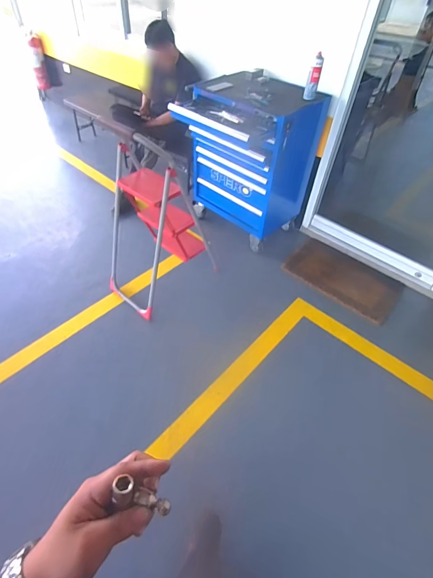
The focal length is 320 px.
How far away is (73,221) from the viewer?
2.371 m

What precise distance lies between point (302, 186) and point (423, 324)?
1.195m

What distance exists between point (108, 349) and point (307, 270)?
4.370ft

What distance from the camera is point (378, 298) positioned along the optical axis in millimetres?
2080

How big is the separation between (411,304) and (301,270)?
0.712m

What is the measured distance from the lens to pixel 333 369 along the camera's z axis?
1.813 m

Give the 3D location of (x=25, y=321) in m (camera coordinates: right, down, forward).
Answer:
(-1.129, 0.190, 1.867)

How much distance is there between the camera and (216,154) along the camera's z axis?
1.952 metres

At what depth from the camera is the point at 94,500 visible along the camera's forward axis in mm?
318

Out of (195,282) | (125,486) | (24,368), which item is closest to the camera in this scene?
(125,486)

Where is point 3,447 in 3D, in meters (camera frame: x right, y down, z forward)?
(-1.015, 0.750, 1.527)

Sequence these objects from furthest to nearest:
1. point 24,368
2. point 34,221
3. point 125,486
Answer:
1. point 34,221
2. point 24,368
3. point 125,486

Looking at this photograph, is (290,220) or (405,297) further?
(290,220)

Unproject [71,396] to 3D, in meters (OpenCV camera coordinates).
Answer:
(-0.751, 0.550, 1.661)

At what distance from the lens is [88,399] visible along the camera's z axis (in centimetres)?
169.1

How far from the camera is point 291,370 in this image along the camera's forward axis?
1.804 metres

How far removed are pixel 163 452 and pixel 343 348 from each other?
1046mm

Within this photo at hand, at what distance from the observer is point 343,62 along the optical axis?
5.383 feet

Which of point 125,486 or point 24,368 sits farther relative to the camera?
point 24,368

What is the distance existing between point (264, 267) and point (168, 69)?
5.038ft

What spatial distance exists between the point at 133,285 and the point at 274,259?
37.44 inches

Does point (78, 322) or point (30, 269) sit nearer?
point (78, 322)

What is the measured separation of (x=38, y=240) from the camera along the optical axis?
7.274ft
